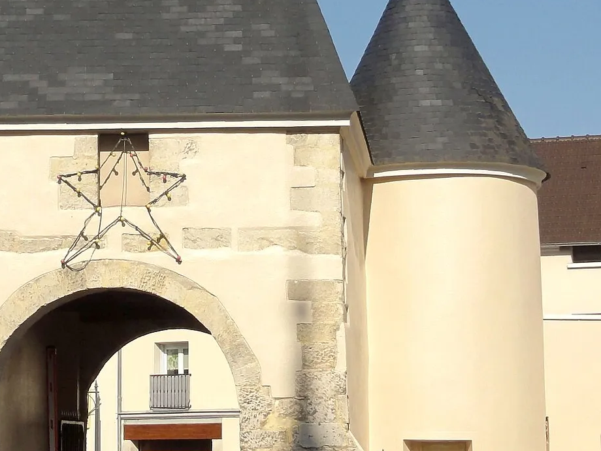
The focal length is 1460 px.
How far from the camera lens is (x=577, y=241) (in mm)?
33902

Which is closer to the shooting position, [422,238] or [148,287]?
[148,287]

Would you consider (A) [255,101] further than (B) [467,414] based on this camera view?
No

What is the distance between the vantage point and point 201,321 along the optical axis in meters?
13.5

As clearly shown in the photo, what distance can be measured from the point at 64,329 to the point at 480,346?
473 centimetres

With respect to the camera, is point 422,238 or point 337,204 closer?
point 337,204

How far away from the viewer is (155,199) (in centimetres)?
1360

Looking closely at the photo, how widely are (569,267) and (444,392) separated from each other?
18.4m

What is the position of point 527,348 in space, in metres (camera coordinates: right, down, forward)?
(2.57, 1.40, 17.05)

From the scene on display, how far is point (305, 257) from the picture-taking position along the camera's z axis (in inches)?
533

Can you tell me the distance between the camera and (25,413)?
15.3 meters

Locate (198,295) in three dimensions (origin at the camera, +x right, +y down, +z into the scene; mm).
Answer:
(-934, 647, 13459)

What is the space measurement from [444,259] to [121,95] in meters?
4.61

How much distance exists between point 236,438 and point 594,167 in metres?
10.8

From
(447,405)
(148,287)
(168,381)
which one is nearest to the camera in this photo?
(148,287)

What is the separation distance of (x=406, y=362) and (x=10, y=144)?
5.26 m

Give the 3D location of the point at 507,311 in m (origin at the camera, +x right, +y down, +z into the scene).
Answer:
(2.32, 0.97, 16.83)

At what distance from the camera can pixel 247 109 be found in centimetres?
1361

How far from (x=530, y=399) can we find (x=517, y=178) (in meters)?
2.52

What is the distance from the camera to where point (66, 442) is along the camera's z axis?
17.0 metres

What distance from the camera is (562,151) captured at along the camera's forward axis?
120 feet

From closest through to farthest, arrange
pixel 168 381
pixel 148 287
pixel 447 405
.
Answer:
pixel 148 287 → pixel 447 405 → pixel 168 381

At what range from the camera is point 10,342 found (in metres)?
13.6
